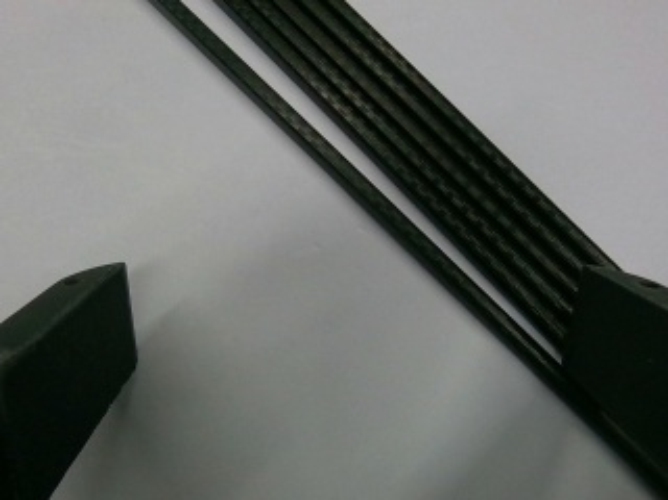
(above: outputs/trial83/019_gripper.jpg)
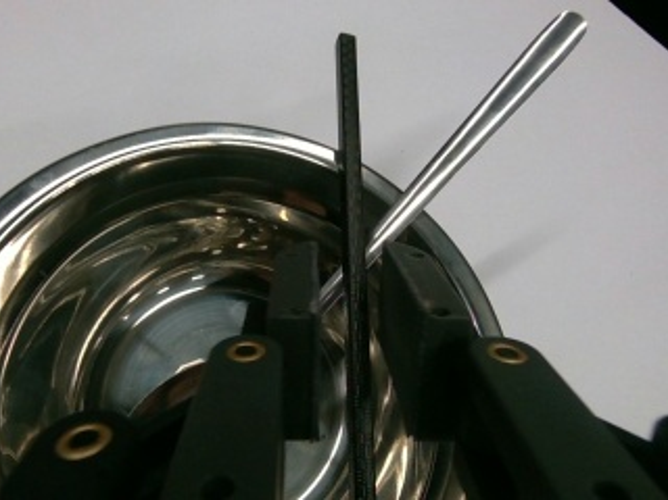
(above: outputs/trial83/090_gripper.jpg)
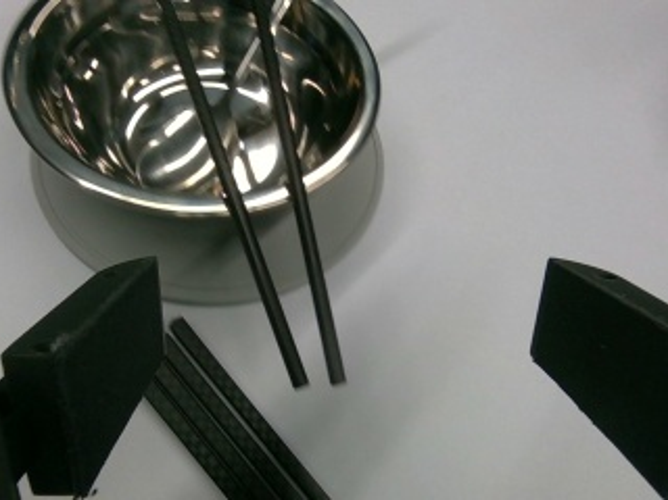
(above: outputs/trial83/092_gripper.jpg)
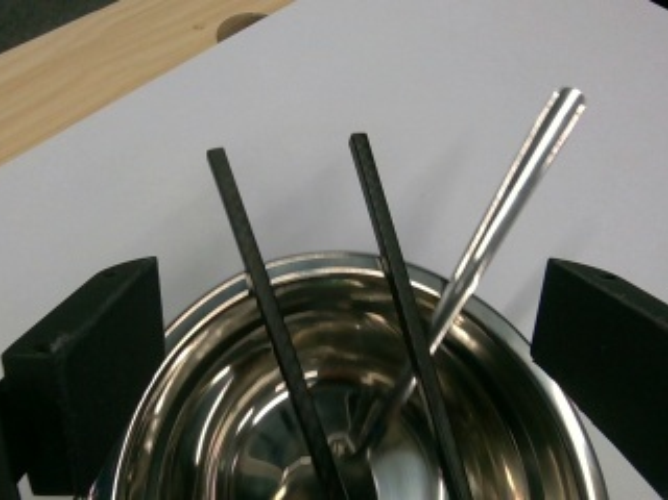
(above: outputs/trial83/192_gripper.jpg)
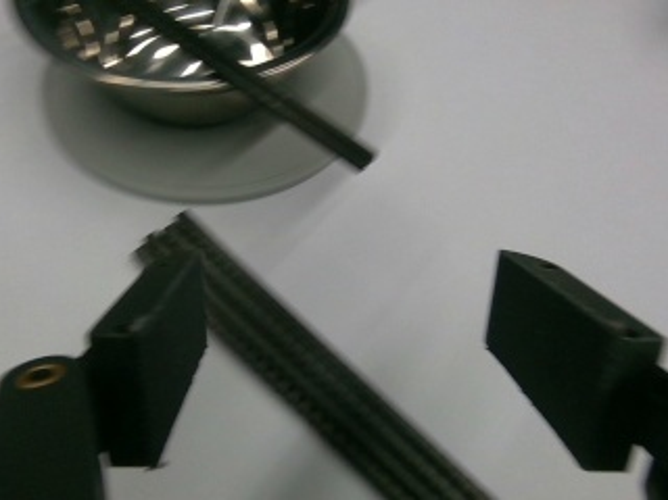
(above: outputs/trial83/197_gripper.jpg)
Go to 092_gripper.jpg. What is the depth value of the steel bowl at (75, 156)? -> 13.9 centimeters.
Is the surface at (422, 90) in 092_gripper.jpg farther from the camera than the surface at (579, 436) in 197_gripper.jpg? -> Yes.
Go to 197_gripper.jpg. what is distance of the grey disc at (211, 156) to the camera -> 19.6 centimeters.
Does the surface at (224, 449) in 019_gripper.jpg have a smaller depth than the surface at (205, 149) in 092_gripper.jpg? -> Yes.
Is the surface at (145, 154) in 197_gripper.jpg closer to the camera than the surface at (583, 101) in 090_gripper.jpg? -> Yes.
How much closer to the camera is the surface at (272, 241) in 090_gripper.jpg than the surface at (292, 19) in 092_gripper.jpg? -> 5.5 centimeters.
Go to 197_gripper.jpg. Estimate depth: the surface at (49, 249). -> 16.8 centimeters.
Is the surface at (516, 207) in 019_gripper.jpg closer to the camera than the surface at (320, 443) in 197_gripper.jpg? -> Yes.
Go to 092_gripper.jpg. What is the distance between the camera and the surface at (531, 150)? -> 25.5 centimeters.
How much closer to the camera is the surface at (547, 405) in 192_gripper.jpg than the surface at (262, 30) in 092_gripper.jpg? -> 3.8 centimeters.
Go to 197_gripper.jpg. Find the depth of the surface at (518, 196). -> 21.2 centimeters.
